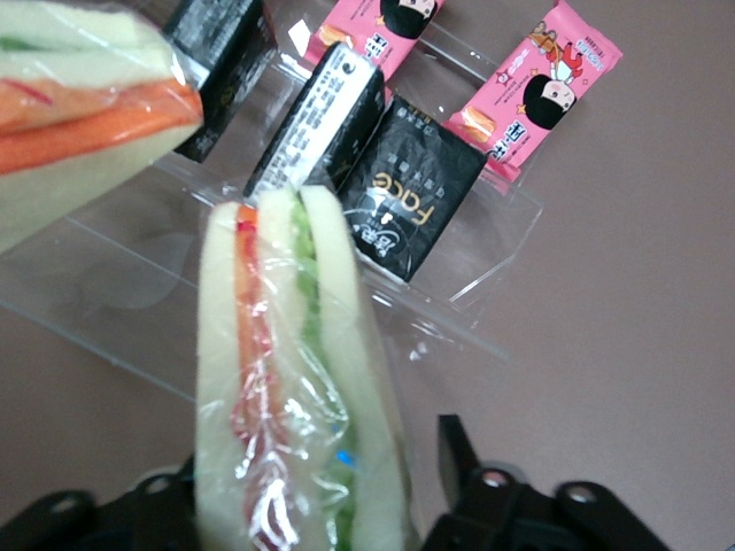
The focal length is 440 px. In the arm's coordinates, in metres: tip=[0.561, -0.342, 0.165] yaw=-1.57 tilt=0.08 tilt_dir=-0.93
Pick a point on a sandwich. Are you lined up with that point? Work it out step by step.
Sandwich: at (293, 401)
Where the gripper would land: (344, 428)
Offset right in the picture ≈ -0.012 m
Offset up in the picture ≈ 0.025 m
Picture right, in the arm's axes = (cos(yaw), sin(yaw)) = (cos(-1.57), sin(-1.57)) = (0.001, -1.000)
Picture up, in the arm's axes = (-sin(yaw), cos(yaw)) = (1.000, 0.001)
Move = offset right · picture right + offset up · picture up = -0.012 · (0.001, -1.000) + 0.025 · (1.000, 0.001) = (0.025, 0.012) m
Goal = tip + move = (0.561, -0.342) + (0.025, 0.012) = (0.586, -0.330) m
Distance to move = √(0.025² + 0.012²) = 0.028 m
Lined up (within 0.02 m)? 0.028 ≥ 0.02, so no
